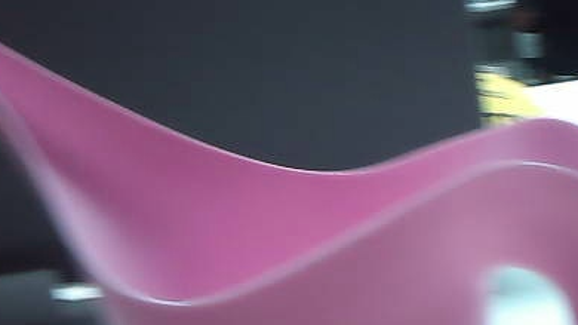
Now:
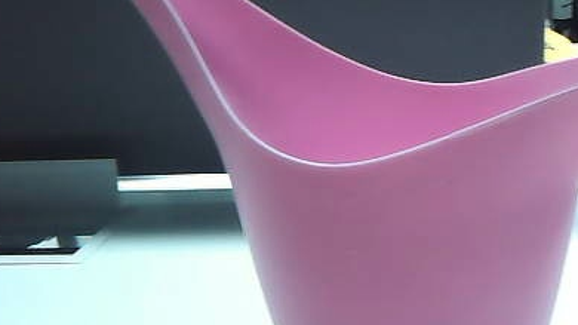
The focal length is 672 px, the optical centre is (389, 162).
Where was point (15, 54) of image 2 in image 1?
out of view
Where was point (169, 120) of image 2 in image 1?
hidden
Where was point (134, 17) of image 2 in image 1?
hidden
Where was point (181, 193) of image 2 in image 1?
hidden
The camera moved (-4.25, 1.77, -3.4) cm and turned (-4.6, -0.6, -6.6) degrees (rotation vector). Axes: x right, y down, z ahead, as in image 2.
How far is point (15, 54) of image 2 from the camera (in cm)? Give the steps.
In image 1: out of view, so can't triangulate
Depth ~ 65.6 cm
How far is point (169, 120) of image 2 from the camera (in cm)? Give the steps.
In image 1: hidden, so can't triangulate
Depth ~ 66.2 cm
